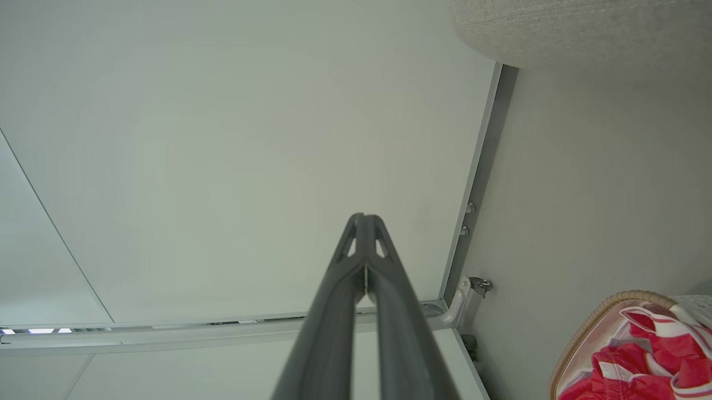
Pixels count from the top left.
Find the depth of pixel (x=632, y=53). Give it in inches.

I'd say 6.5in.

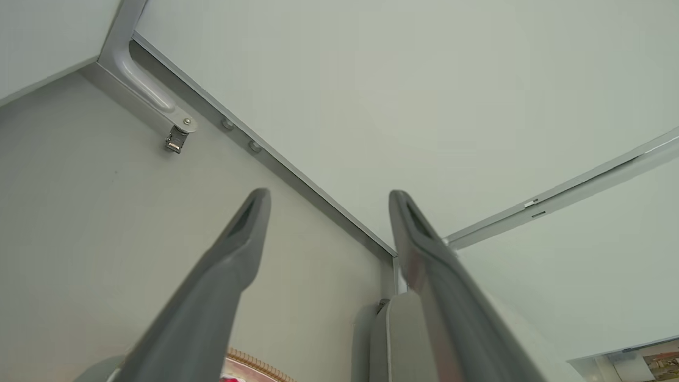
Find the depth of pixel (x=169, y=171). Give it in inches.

I'd say 23.2in.

